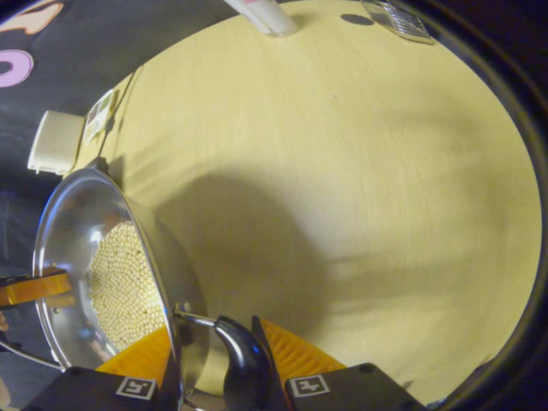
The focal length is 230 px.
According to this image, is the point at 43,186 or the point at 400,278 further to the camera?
the point at 43,186

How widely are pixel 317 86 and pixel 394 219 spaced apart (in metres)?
0.18

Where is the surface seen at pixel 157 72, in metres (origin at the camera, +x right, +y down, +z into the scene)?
(-0.229, -0.352, 0.368)

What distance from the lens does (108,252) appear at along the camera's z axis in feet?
0.64

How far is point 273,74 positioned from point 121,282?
0.34 m

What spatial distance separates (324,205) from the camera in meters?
0.21

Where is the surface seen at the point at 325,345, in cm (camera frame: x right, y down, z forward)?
(6.4, 15.7, 18.5)

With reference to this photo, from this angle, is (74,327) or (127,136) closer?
(74,327)

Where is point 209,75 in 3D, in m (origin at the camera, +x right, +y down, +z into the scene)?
(-0.088, -0.247, 0.299)

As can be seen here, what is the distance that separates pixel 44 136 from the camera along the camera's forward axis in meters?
0.37

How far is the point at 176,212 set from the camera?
0.28 m

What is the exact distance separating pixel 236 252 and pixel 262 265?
35 millimetres

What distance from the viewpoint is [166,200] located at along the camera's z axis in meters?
0.30

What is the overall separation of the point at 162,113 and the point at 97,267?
1.014ft

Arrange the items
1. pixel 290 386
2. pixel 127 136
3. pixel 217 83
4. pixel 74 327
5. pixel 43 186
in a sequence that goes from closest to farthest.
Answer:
pixel 290 386, pixel 74 327, pixel 217 83, pixel 127 136, pixel 43 186

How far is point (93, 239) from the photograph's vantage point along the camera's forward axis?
0.650 feet

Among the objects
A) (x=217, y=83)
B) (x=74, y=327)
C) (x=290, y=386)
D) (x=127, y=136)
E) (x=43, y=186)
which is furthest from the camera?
(x=43, y=186)

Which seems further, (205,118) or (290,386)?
(205,118)

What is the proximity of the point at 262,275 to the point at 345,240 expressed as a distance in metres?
0.10

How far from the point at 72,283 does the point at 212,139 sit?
0.972 feet

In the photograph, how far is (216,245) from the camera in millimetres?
252

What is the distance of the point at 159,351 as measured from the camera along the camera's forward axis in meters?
0.08

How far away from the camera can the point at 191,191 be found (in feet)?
0.92
